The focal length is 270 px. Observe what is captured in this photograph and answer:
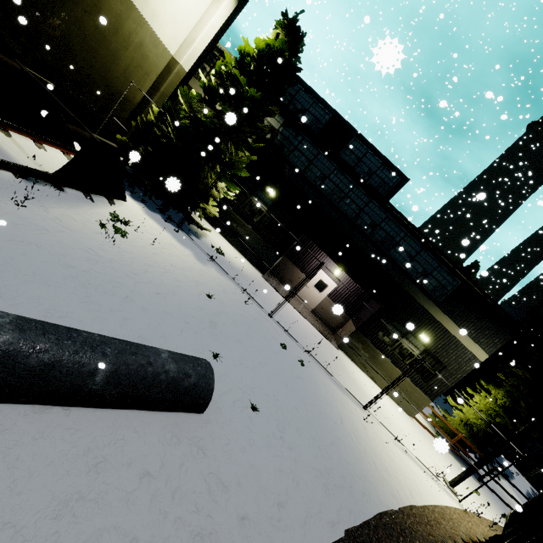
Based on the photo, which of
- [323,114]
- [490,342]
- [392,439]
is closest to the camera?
[392,439]

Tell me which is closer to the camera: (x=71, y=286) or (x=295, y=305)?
(x=71, y=286)

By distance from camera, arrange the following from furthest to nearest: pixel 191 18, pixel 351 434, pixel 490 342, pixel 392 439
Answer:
pixel 490 342
pixel 191 18
pixel 392 439
pixel 351 434

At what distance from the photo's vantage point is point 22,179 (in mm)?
5785

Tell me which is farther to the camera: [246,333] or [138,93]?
[138,93]

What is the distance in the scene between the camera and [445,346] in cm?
1514

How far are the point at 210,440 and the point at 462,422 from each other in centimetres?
1902

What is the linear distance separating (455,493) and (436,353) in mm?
6353

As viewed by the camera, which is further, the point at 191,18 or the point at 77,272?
the point at 191,18

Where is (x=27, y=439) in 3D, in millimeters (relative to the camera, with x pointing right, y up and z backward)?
(-2439, -1684, -2715)

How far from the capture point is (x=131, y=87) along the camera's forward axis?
11.7 meters

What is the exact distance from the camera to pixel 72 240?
5652 mm

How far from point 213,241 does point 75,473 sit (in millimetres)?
11703

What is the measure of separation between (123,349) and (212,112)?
11.5 metres

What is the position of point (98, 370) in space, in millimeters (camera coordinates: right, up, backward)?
(-2150, -1231, -3381)

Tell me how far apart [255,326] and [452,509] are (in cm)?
955

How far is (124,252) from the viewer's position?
6781mm

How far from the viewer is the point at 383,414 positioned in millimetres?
12430

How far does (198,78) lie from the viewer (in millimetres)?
15422

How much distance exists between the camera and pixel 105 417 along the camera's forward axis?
3422 mm

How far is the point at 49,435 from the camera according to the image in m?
2.87

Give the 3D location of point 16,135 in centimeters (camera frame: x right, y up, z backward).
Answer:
(-666, 356, -709)

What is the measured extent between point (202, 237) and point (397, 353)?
41.5ft
